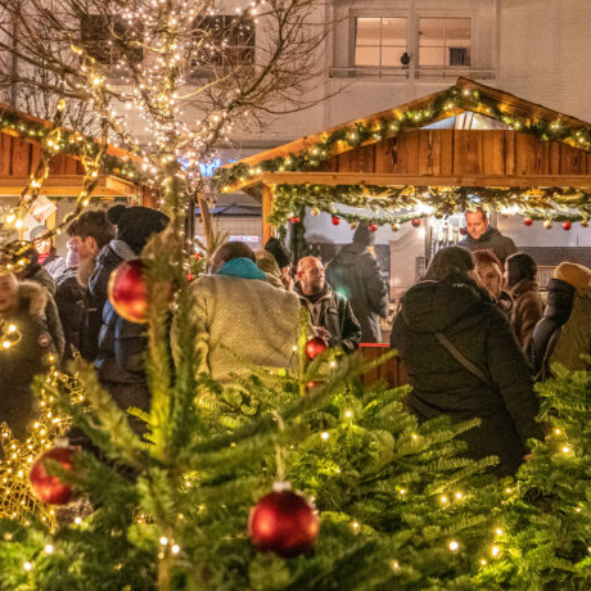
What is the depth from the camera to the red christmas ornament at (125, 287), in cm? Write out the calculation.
Opposite edges: (135, 259), (135, 323)
Actual size across the line of sight ~ 14.9 cm
Size in the image = 323 - 259 = 64 px
Focal length ~ 900 px
Distance = focal length * actual size / size in the image = 900 * 14.9 / 64 = 209.5 cm
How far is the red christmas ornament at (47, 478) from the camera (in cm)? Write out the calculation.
Opposite edges: (54, 446), (54, 505)
Actual size across the line of sight ~ 13.1 cm
Size in the image = 505 - 446 = 59 px
Distance = focal length * actual size / size in the image = 900 * 13.1 / 59 = 199.8 cm
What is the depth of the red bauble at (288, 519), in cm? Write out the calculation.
Opposite edges: (247, 523), (319, 523)
Actual size across the line of sight ~ 13.2 cm
Size in the image = 319 - 247 = 72 px
Distance = focal length * actual size / size in the image = 900 * 13.2 / 72 = 165.0 cm
